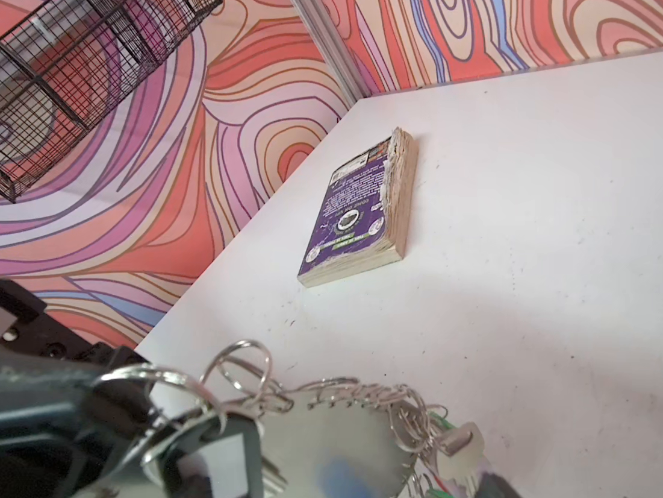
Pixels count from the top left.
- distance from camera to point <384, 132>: 643 mm
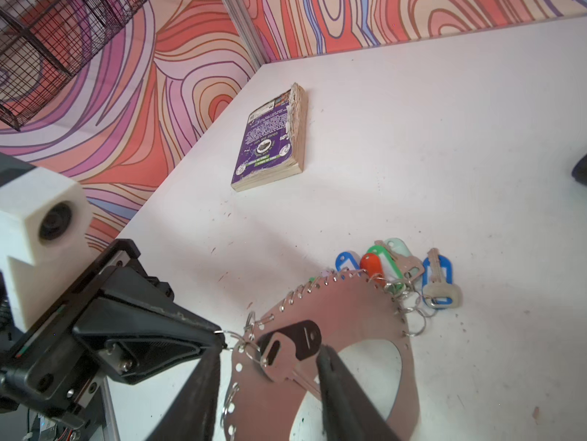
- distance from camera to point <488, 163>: 281 mm
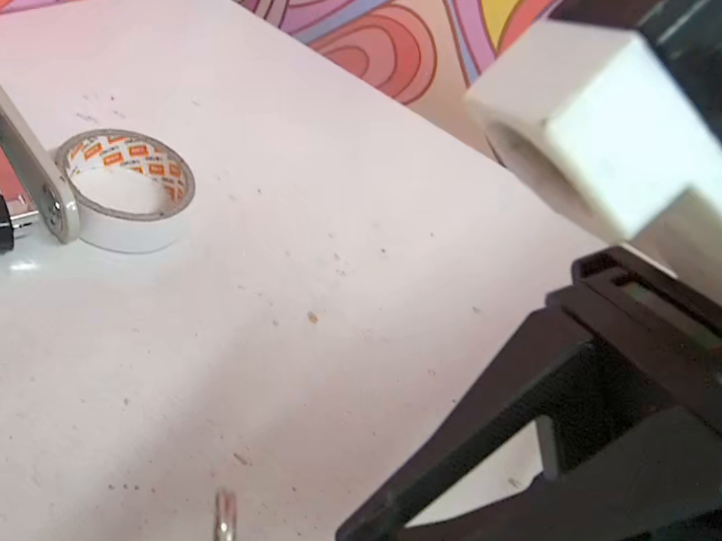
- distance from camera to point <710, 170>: 120 mm
